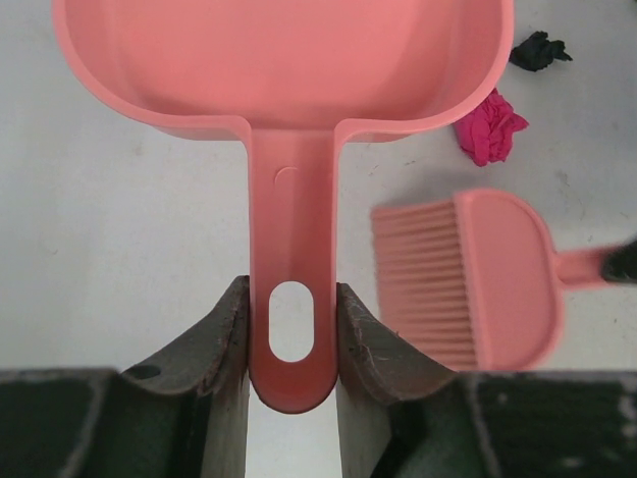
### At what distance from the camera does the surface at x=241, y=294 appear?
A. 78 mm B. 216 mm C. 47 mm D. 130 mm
D.

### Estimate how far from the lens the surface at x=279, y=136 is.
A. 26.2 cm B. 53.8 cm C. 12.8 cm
C.

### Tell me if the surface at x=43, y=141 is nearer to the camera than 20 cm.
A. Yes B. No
B.

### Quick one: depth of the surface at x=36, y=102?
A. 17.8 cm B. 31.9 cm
B.

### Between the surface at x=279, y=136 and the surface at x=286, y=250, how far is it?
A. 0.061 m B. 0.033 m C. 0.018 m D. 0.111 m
B.

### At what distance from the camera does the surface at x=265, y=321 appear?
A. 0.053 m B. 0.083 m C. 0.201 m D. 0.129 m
D.

